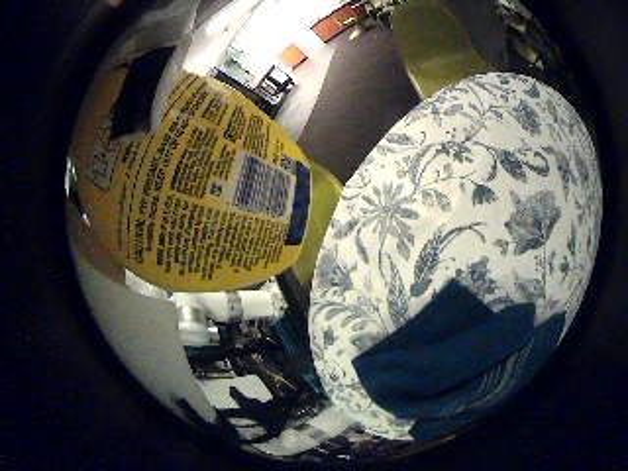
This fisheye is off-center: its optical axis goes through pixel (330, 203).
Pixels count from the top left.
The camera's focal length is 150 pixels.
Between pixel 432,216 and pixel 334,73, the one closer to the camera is pixel 432,216.
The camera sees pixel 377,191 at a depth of 0.25 m.
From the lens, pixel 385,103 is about 1.38 m away.
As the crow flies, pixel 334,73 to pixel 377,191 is 3.11 m.
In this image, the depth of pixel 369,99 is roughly 1.53 m.
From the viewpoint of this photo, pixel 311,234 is 0.83 m away.
